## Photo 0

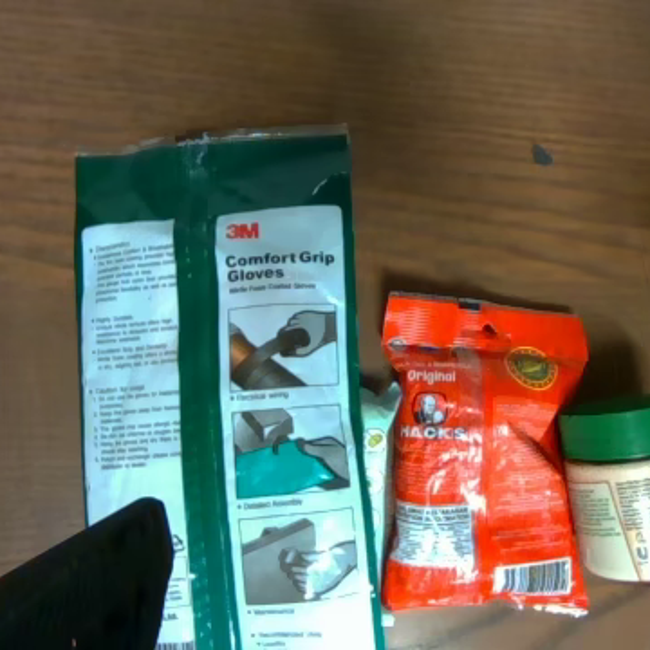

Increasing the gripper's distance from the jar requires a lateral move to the left.
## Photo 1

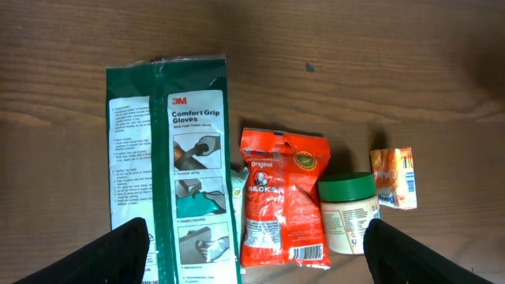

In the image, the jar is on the right.
